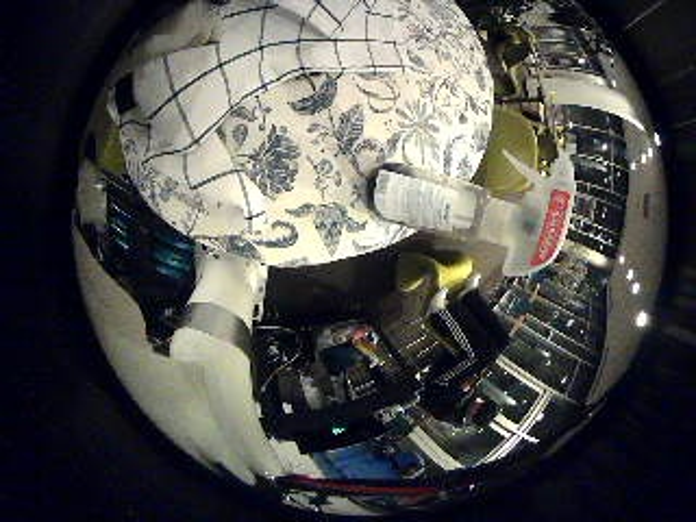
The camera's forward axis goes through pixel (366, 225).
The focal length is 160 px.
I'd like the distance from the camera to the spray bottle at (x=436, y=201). The camera is 14.9 cm from the spray bottle at (x=436, y=201).
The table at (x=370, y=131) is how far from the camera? Its depth is about 23.9 cm.
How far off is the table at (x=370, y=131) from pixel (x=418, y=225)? Around 16.5 cm, point to point.
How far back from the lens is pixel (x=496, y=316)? 91.2 cm, roughly.
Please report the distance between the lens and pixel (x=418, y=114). The depth is 27.0 cm.
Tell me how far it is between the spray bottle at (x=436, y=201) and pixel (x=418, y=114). It's about 21.8 cm.
